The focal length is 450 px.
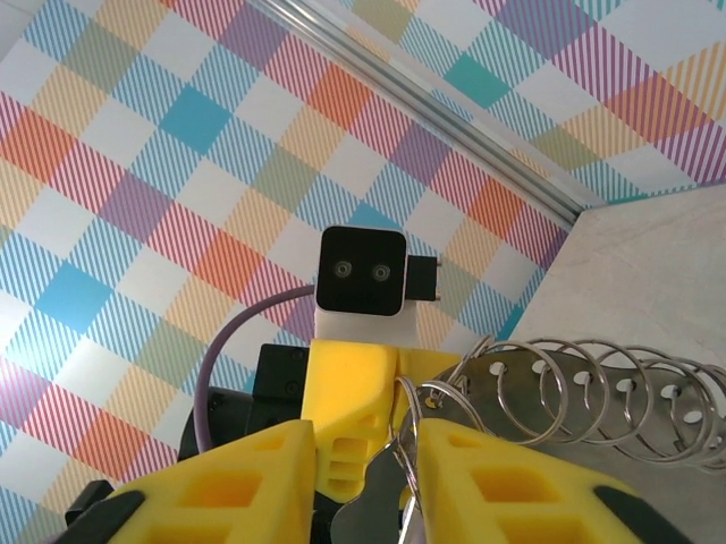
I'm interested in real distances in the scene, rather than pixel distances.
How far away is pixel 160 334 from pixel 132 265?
0.122m

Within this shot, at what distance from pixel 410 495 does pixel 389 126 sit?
739mm

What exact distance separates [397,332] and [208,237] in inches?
23.89

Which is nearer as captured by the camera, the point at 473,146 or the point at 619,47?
the point at 619,47

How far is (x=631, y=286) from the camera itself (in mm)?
577

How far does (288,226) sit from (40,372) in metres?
0.459

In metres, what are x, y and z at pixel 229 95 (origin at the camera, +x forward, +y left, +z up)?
(0.748, 0.216, 0.300)

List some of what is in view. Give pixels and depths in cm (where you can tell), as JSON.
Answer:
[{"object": "small flat key", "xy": [386, 510], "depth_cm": 13.4}, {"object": "hoop plate", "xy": [590, 419]}]

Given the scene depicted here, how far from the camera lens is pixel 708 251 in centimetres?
49.9

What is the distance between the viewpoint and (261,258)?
758 mm

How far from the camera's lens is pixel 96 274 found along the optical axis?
71.5cm

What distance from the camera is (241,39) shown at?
750mm

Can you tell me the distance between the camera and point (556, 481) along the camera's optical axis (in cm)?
6.5

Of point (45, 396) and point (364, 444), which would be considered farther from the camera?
point (45, 396)

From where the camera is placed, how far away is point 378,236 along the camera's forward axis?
0.695 ft

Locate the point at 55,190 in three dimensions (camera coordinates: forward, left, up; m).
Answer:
(0.704, 0.482, 0.132)

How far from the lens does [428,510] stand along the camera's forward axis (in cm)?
8.3

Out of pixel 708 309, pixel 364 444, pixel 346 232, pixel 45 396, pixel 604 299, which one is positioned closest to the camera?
pixel 364 444
